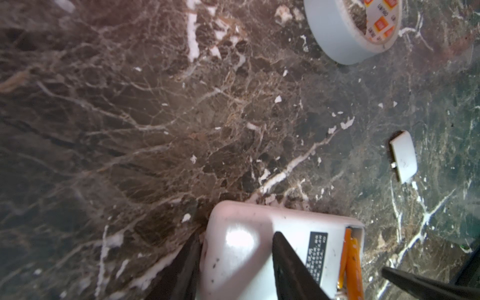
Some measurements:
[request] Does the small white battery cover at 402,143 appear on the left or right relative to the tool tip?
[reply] The small white battery cover at 402,143 is positioned to the gripper's right.
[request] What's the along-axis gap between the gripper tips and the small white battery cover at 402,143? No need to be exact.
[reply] The fingertips would draw even with the small white battery cover at 402,143 after a forward move of 0.10 m.
